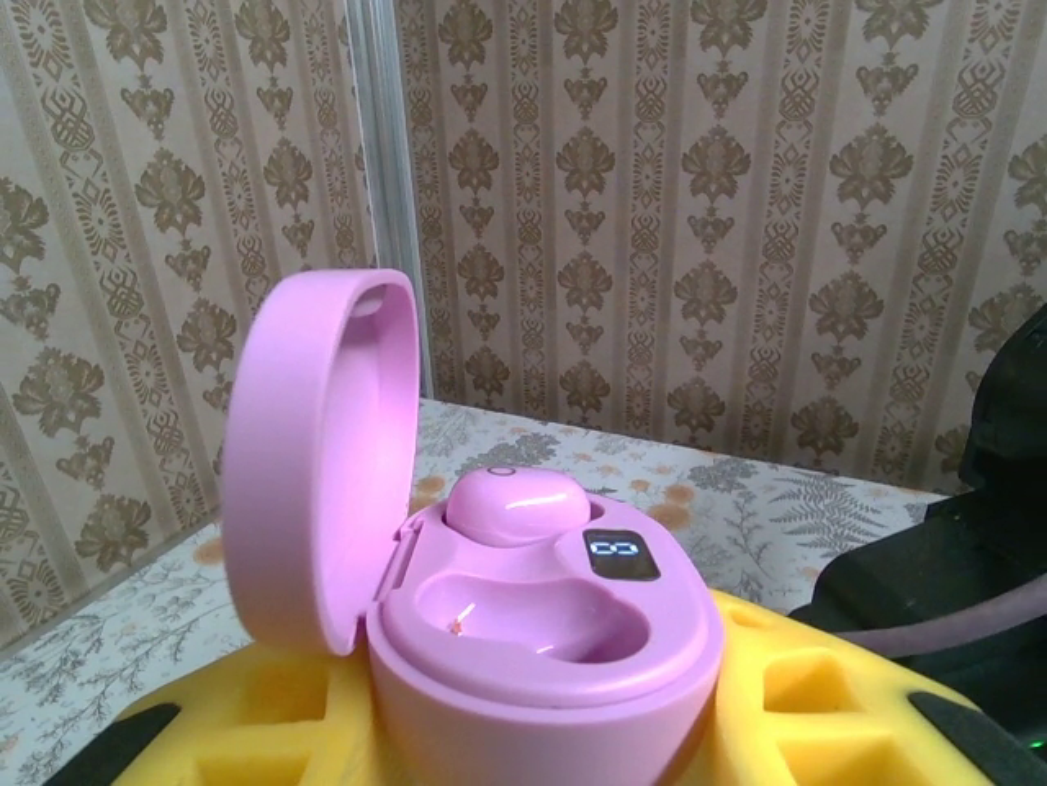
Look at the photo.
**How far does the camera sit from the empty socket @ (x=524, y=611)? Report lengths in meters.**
0.073

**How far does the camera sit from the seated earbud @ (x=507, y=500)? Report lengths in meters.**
0.088

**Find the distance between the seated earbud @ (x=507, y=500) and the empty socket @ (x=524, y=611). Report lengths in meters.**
0.018

